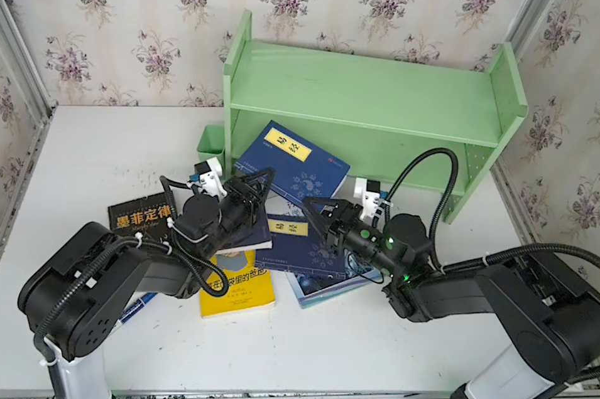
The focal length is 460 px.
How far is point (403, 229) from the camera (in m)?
0.703
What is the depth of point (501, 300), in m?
0.496
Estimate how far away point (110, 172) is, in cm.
109.9
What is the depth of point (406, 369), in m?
0.846
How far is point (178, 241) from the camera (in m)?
0.721
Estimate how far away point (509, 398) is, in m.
0.575
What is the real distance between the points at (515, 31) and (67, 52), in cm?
110.4
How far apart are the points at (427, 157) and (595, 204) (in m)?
0.391
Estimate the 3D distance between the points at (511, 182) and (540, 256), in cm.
71.2
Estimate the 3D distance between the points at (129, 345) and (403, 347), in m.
0.507
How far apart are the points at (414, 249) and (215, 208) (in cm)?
30.5
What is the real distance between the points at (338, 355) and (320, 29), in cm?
73.9
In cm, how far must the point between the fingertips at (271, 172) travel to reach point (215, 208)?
19.1
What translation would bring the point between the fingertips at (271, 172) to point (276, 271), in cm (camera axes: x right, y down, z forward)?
1.1, 20.0, 4.6
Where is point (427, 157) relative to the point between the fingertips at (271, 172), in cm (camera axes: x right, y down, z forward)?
27.1, -2.9, -6.2
